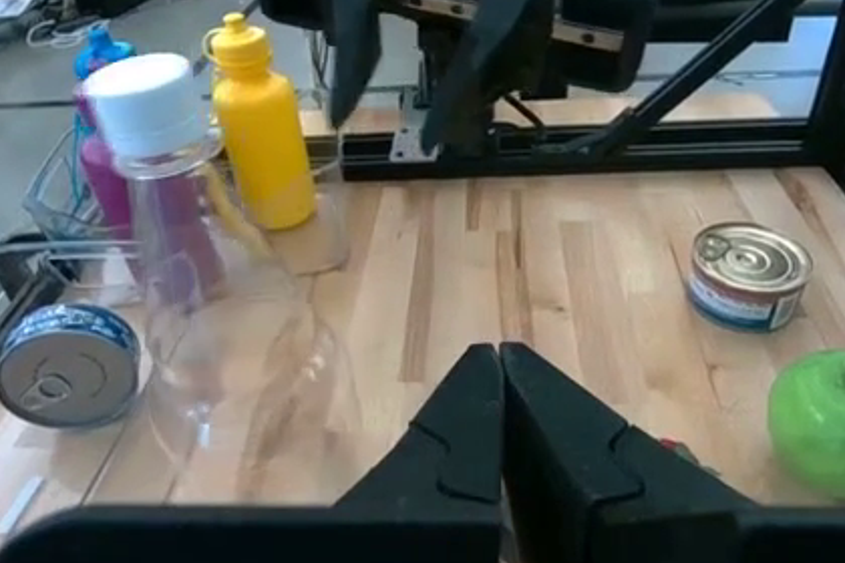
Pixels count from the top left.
Q: Could you figure out which of the white cap and the bottle at (254, 95) is farther away?
A: The bottle.
Q: is the white cap thinner than 70mm across
A: Yes.
Q: What's the straight distance from the bottle at (254, 95) over to the white cap at (141, 93)? Give it in millimeters.
A: About 381mm.
